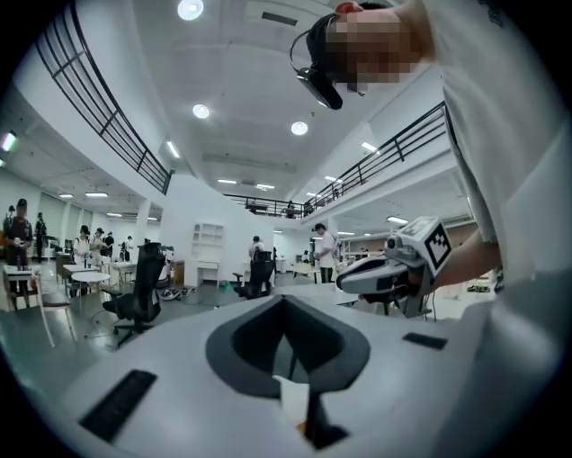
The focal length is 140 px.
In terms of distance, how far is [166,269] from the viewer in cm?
288.9

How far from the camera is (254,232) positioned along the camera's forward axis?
14.930 ft

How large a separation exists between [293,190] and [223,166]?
14.933 ft

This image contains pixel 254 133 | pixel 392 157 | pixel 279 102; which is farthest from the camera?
pixel 254 133

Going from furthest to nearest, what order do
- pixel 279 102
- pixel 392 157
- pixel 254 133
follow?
pixel 254 133 → pixel 279 102 → pixel 392 157

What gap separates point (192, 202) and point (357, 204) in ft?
16.472

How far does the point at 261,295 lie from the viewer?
79.89 inches

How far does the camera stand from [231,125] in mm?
4434

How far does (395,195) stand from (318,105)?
3.812 m

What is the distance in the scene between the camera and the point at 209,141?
510.7 centimetres

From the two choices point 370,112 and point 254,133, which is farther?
point 254,133

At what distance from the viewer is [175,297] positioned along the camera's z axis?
2.178 meters

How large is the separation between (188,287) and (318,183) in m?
8.088

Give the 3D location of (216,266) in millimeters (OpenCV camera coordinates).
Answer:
(-1899, 1034, 3402)

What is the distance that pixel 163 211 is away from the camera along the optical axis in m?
3.591

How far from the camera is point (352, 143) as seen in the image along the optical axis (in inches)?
183.29

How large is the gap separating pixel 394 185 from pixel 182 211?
5841mm

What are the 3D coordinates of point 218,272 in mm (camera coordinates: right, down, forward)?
(-1969, 1258, 3611)

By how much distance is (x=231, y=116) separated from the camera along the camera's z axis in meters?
4.002

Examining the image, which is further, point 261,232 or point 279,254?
point 279,254

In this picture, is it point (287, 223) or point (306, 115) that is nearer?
point (306, 115)

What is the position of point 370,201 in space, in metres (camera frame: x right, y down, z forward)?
(2.075, -0.682, 2.984)

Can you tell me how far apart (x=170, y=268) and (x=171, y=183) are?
2.953 m
